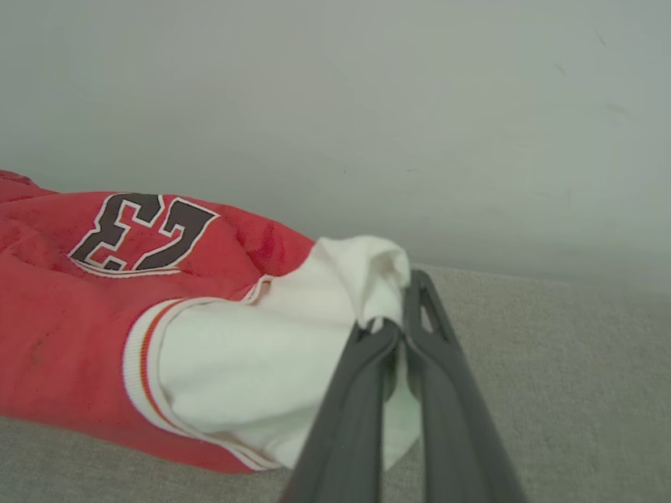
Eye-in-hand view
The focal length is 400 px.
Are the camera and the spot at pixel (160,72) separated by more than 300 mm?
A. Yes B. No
A.
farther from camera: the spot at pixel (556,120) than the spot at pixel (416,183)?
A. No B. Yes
A.
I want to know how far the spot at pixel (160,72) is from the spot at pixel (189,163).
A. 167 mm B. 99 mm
B.
